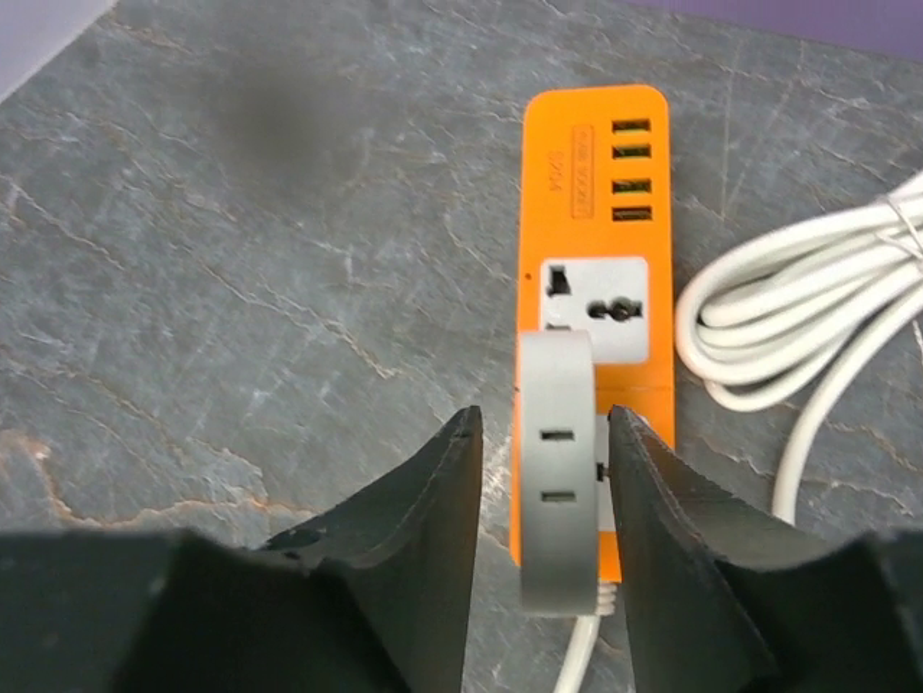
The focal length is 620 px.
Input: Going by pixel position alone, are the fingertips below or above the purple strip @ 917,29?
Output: In the photo, the fingertips are below the purple strip @ 917,29.
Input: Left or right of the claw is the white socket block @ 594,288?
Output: Going by the photo, right.
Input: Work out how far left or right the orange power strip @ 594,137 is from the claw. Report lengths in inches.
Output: It's 0.6 in to the right.
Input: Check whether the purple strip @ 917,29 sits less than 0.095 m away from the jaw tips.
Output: Nope
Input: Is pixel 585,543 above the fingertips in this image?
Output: Nope.
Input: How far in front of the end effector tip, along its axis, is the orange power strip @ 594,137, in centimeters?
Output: The orange power strip @ 594,137: 10.3 cm.
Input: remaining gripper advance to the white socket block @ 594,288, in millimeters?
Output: Roughly 55 mm.
